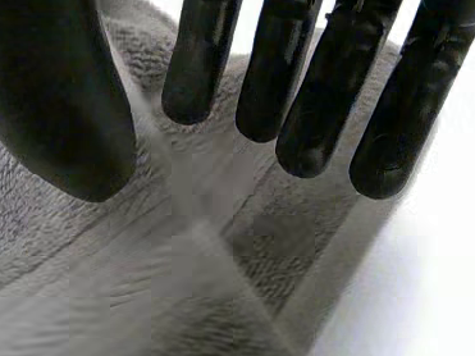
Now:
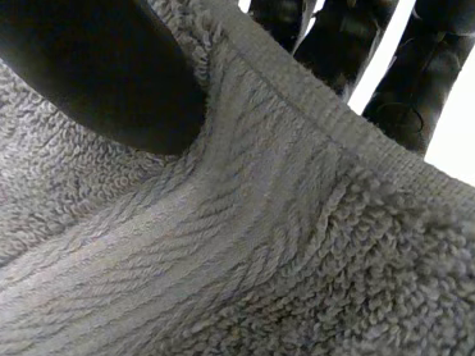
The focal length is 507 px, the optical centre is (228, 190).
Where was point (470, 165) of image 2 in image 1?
out of view
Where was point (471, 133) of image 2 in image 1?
out of view
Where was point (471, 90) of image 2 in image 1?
out of view
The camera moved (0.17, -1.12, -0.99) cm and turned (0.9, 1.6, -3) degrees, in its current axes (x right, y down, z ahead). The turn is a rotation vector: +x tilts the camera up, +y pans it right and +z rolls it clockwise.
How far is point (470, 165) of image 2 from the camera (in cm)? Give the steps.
Match in image 1: out of view, so can't triangulate
Depth ≈ 34.9 cm
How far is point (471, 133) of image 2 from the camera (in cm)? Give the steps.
Match in image 1: out of view, so can't triangulate
Depth ≈ 37.1 cm
